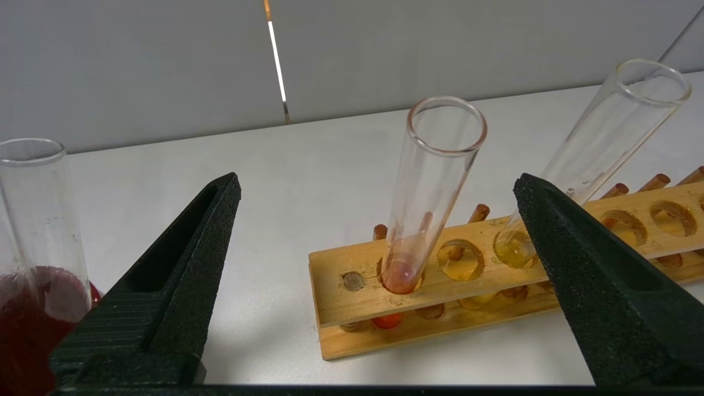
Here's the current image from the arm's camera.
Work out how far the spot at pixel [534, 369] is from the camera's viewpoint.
~22.6 cm.
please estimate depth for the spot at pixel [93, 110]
~30.3 cm.
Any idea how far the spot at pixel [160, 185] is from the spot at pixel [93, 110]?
~8.4 cm.
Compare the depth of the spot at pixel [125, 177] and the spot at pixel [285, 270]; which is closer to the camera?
The spot at pixel [285, 270].
